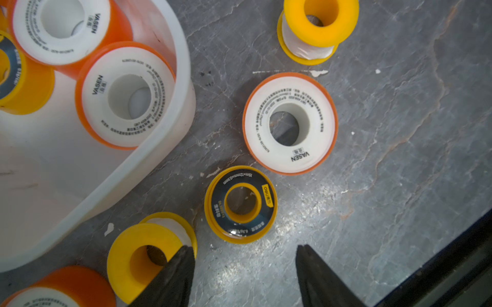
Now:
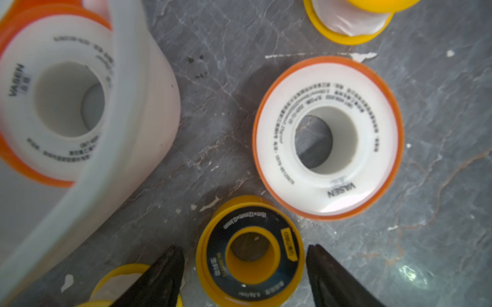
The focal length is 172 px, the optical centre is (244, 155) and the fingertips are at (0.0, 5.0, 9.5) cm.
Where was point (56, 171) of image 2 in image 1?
[118, 140]
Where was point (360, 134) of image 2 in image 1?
[311, 121]
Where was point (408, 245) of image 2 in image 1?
[356, 205]
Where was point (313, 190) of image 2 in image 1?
[281, 156]
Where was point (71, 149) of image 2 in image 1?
[128, 127]
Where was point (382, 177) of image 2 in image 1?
[325, 148]
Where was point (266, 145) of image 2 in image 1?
[251, 127]
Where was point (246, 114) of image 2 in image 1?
[239, 110]
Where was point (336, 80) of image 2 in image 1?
[295, 86]
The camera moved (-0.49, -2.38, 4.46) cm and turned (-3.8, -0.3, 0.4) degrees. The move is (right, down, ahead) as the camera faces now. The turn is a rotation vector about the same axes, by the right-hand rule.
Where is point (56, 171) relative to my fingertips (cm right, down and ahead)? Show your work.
In image 1: (118, 140)
Lens distortion: small
With the camera's turn undone = (118, 140) rotated by (3.8, 0.3, -0.4) degrees = (118, 129)
Disparity in x = 118 - 56 = 62 px
Pixels from centre = 118 - 244 = -126 px
Depth = (focal length * move right - pixels from centre * move ahead) / disparity = (172 * (-0.49) - (-126) * 4.46) / 62 = (-84.28 - (-561.96)) / 62 = 477.68 / 62 = 7.7 cm
Right of the camera = (x - centre x) * depth / focal length = (56 - 244) * 7.7 / 172 = -8.4 cm
Down from the camera = (y - centre y) * depth / focal length = (171 - 155) * 7.7 / 172 = 0.7 cm
From the fingertips = (right, down, depth) - fingertips = (-8.4, 0.7, 7.7) - (0.0, 5.0, 9.5) = (-8.4, -4.3, -1.8) cm
Between the fingers? no
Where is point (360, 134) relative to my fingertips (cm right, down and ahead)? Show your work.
In image 1: (311, 121)
Lens distortion: small
With the camera's turn undone = (311, 121) rotated by (3.8, 0.3, -0.4) degrees = (313, 108)
Disparity in x = 313 - 360 = -47 px
Pixels from centre = 313 - 244 = 69 px
Depth = (focal length * move right - pixels from centre * move ahead) / disparity = (172 * (-0.49) - 69 * 4.46) / (-47) = (-84.28 - 307.74) / (-47) = -392.02 / (-47) = 8.3 cm
Right of the camera = (x - centre x) * depth / focal length = (360 - 244) * 8.3 / 172 = 5.6 cm
Down from the camera = (y - centre y) * depth / focal length = (134 - 155) * 8.3 / 172 = -1.0 cm
From the fingertips = (right, down, depth) - fingertips = (5.6, -1.0, 8.3) - (0.0, 5.0, 9.5) = (5.6, -6.0, -1.2) cm
Between the fingers? no
